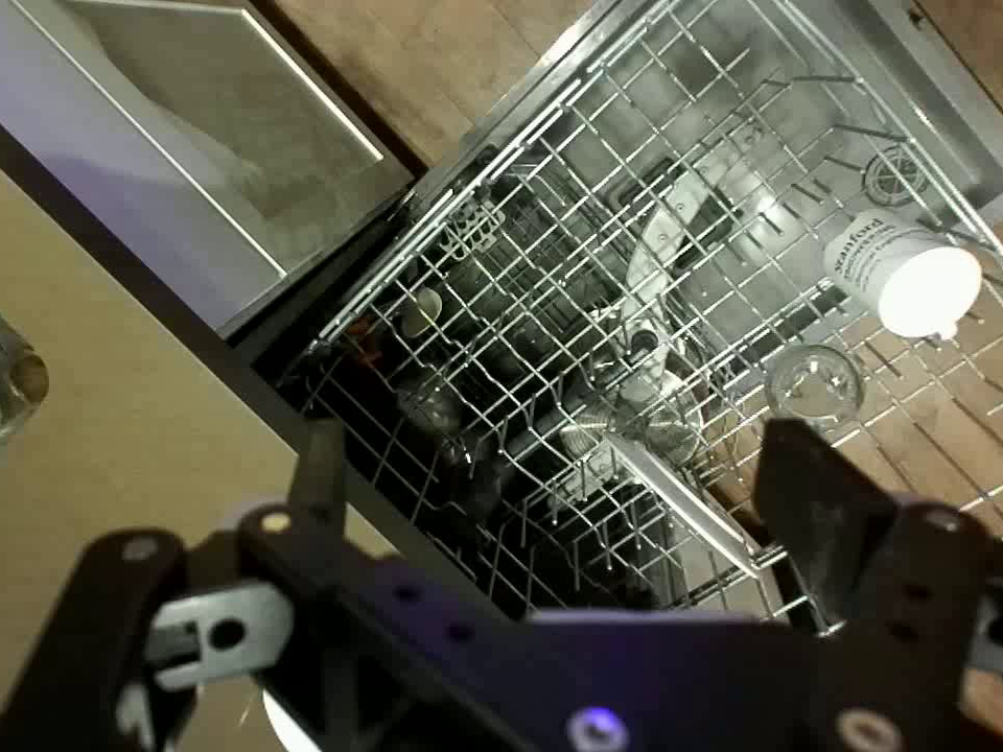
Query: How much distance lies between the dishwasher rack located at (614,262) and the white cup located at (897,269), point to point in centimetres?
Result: The distance from the dishwasher rack located at (614,262) to the white cup located at (897,269) is 26.4 cm.
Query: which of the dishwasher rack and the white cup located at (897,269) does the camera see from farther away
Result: Comparing the dishwasher rack with the white cup located at (897,269), the object at greater depth is the dishwasher rack.
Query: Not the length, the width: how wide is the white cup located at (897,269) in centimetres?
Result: In reality, the white cup located at (897,269) is 7.9 cm wide.
